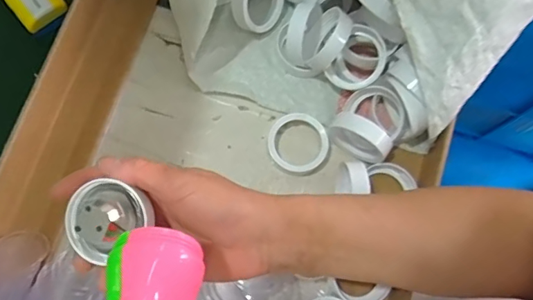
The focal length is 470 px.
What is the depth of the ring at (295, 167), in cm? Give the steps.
Opposite edges: (267, 144), (330, 144)
Real size ≈ 5.5 cm
Apparent size = 330 − 267 = 63 px
Depth = focal length × real size / apparent size = 470 × 5.5 / 63 = 41.0 cm
